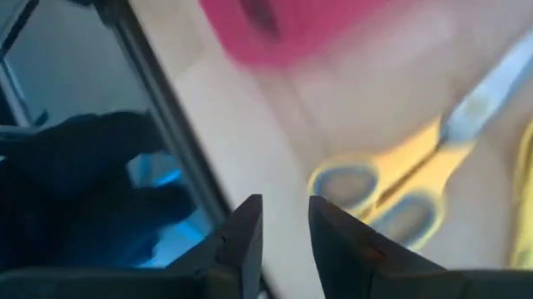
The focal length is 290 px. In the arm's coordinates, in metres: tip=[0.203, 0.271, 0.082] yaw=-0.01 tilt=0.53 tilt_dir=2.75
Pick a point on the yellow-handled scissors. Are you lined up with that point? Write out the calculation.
Yellow-handled scissors: pixel (382, 189)
Going straight down, the gripper lands at: (340, 169)
Offset right in the picture ≈ 0.025 m
Offset up in the picture ≈ -0.010 m
Picture right, in the arm's axes = (cos(yaw), sin(yaw)) = (cos(-0.01), sin(-0.01)) = (1.000, -0.010)
Picture up, in the arm's axes = (-sin(yaw), cos(yaw)) = (0.010, 1.000)
Move = offset right · picture right + offset up · picture up = 0.025 · (1.000, -0.010) + (-0.010) · (0.010, 1.000) = (0.025, -0.010) m
New position = tip + move = (0.203, 0.271) + (0.025, -0.010) = (0.228, 0.261) m
Distance to move = √(0.025² + (-0.010)²) = 0.027 m
Lined up (within 0.02 m)? 0.027 ≥ 0.02, so no
